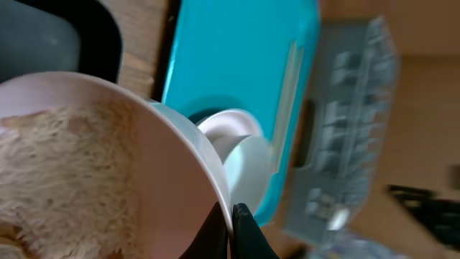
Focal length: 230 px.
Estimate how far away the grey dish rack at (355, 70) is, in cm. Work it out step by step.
Physical size ≈ 46.9 cm
Opposite edges: (316, 245), (366, 20)
Apparent size = √((366 − 316)² + (245 − 20)²) = 230 px
Distance from the camera = focal length × physical size / apparent size = 230 × 46.9 / 230 = 46.9 cm
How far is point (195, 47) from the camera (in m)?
0.245
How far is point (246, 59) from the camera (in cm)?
31.4
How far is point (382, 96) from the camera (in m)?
0.816
